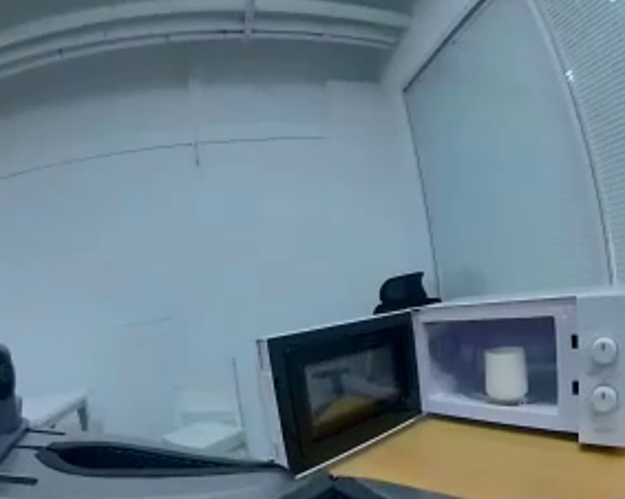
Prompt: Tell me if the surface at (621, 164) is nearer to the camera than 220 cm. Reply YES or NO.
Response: YES

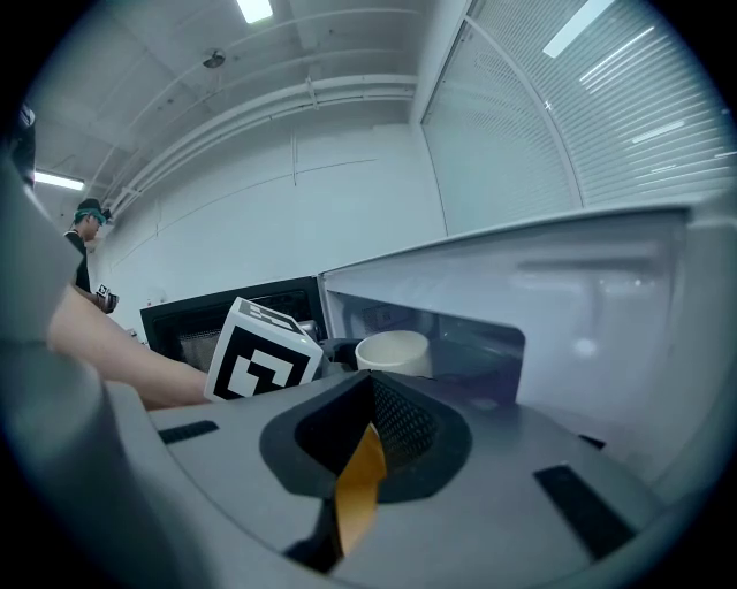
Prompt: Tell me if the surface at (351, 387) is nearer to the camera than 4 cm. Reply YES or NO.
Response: NO

